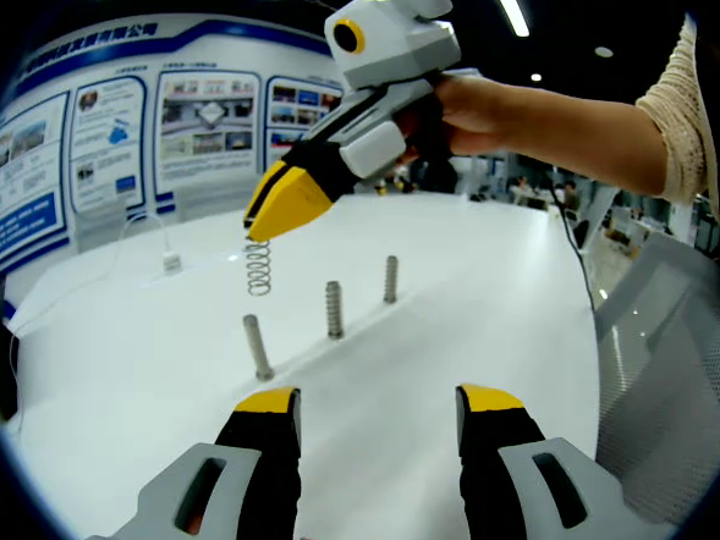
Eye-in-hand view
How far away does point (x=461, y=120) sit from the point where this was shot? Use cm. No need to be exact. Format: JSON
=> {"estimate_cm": 14}
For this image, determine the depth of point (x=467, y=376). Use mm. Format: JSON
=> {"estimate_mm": 193}
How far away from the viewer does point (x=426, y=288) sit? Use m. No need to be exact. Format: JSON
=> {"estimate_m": 0.35}
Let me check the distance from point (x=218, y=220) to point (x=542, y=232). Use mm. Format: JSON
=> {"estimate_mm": 1139}
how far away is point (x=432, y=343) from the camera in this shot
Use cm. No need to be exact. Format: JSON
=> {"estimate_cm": 24}
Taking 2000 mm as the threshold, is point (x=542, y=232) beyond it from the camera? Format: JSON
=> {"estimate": false}
